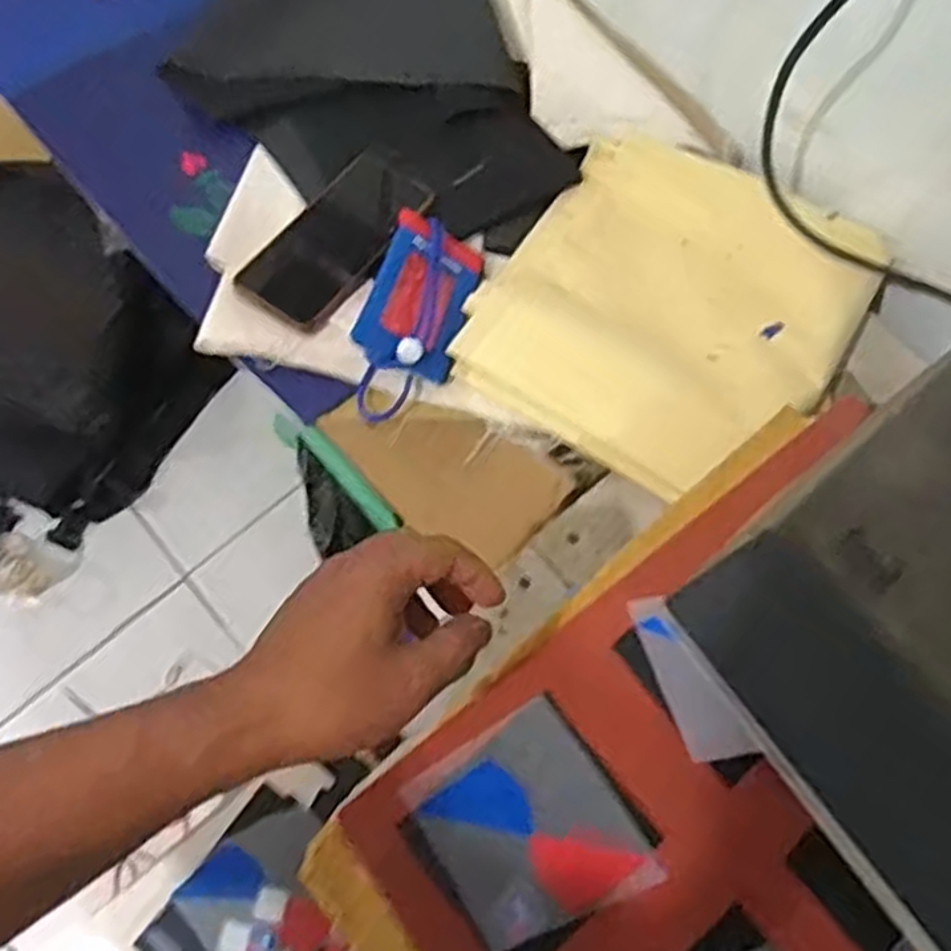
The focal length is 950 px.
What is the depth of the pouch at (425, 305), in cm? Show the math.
Edges: (439, 222), (370, 423)
True size ≈ 15.7 cm
Apparent size = √((439 - 370)² + (423 - 222)²) = 213 px
Depth = focal length · true size / apparent size = 950 · 15.7 / 213 = 70.0 cm
